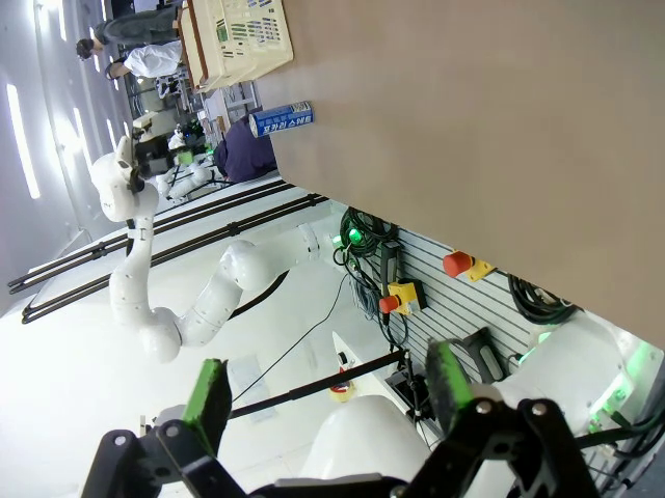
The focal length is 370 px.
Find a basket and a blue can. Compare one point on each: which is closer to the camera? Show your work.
Basket: pixel (244, 31), depth: about 68.8 cm
Blue can: pixel (281, 119), depth: about 76.4 cm
Depths: 68.8 < 76.4
Closer: basket
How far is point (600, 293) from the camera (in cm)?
29.1
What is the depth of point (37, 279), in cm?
141.9
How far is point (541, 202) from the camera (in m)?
0.330
